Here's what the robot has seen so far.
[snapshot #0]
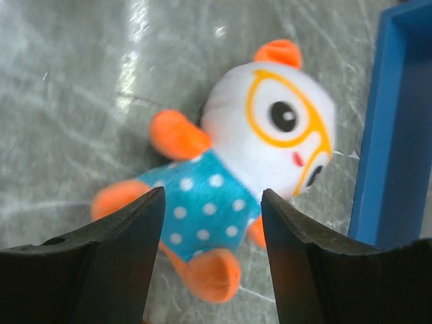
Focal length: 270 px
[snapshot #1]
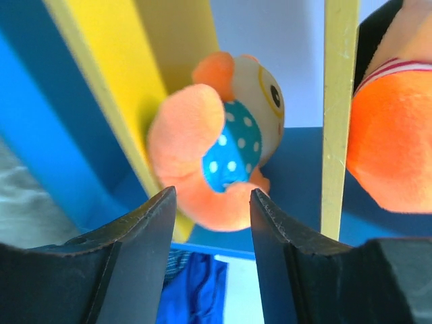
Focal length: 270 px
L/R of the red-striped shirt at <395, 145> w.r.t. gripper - right
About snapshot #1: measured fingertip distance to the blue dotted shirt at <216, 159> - 38 millimeters
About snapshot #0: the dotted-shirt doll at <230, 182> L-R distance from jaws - right by 11 millimeters
